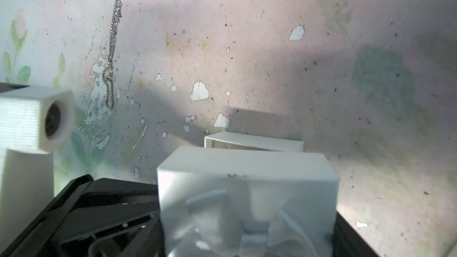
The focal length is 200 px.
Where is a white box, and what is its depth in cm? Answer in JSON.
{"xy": [264, 220], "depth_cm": 7.2}
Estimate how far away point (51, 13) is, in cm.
30.0
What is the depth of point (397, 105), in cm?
13.2
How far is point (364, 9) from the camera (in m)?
0.14
